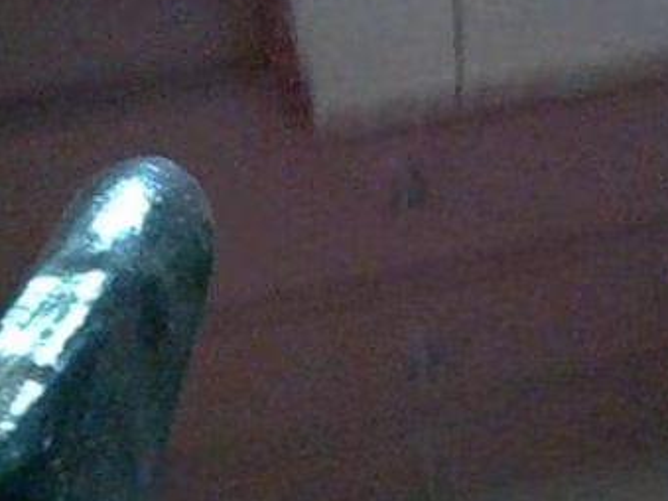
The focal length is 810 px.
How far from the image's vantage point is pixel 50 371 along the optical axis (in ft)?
0.212

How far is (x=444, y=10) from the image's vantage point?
0.909 ft

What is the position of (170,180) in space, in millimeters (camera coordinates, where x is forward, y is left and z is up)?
(95, 19, 8)

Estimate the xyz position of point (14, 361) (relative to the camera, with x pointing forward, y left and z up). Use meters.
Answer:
(0.065, 0.024, -0.008)

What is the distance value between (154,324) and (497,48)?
240mm

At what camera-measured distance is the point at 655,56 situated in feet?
1.019

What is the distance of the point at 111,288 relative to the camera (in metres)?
0.074

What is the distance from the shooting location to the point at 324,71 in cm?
29.1

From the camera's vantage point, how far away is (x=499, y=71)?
0.302 metres

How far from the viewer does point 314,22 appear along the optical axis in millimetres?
274

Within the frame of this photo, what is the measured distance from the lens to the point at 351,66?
0.291m

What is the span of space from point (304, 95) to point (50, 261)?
0.771ft

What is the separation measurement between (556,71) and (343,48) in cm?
8.8

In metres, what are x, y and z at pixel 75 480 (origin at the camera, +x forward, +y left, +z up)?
(0.066, 0.020, -0.018)

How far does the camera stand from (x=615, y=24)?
0.959 feet
